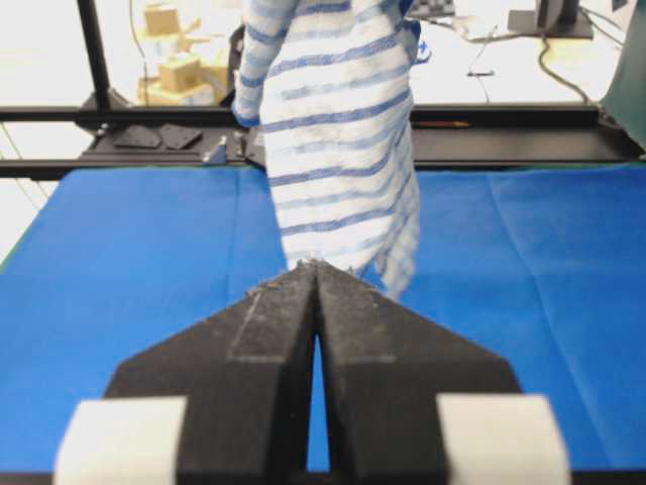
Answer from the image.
the spot at pixel (253, 254) distance from lens (metres): 0.65
lens-to-spot at pixel (606, 446) distance (metres): 0.46
distance between the spot at pixel (600, 367) and the spot at pixel (154, 278) (metres): 0.40
